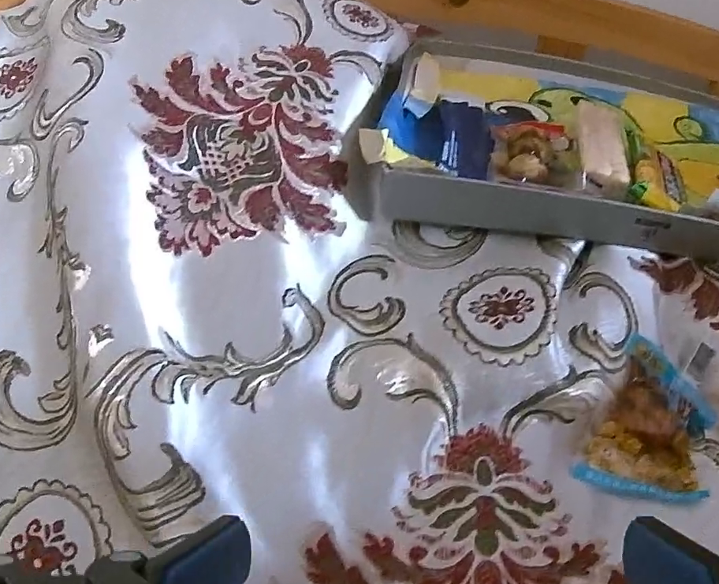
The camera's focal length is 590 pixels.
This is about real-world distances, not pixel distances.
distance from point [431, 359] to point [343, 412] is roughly 5.2cm
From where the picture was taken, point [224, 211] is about 33.1cm away.
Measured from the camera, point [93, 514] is 21.3cm away.
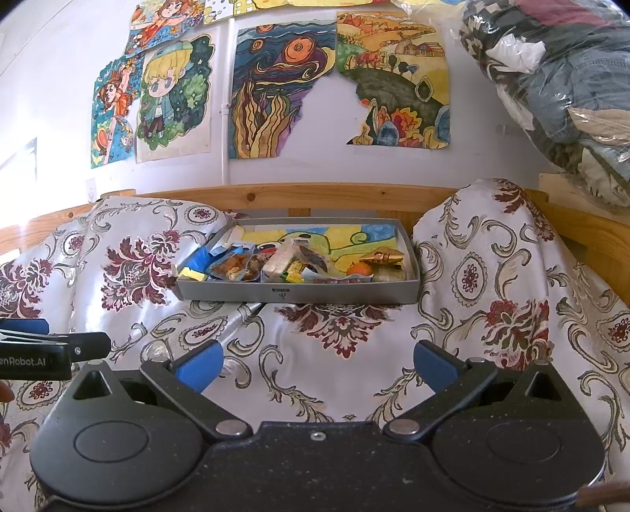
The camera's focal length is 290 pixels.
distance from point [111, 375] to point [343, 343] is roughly 28.5cm
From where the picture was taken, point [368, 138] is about 61.4cm away.
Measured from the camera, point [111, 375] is 6.6cm away.
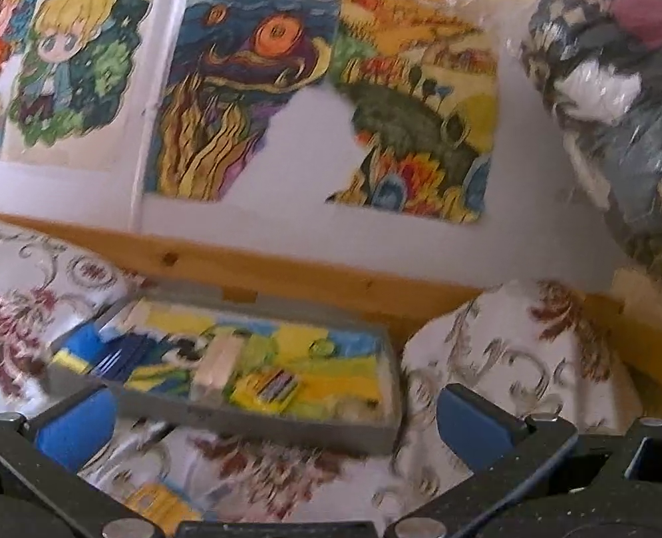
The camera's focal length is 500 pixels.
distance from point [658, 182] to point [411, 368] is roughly 33.0cm
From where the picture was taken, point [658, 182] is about 41.0cm away.
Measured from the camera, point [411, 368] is 53.5cm away.
